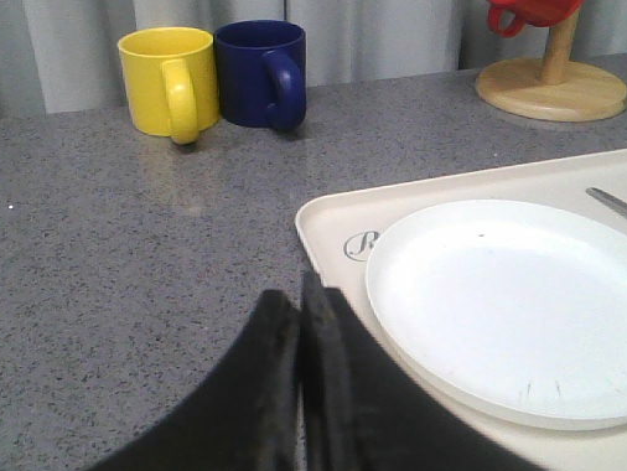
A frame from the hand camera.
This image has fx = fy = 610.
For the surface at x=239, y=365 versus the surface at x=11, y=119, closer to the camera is the surface at x=239, y=365.
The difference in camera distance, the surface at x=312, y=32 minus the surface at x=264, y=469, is 56.3 centimeters.
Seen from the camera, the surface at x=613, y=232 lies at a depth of 40.3 centimeters.
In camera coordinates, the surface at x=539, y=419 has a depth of 30.0 centimeters.
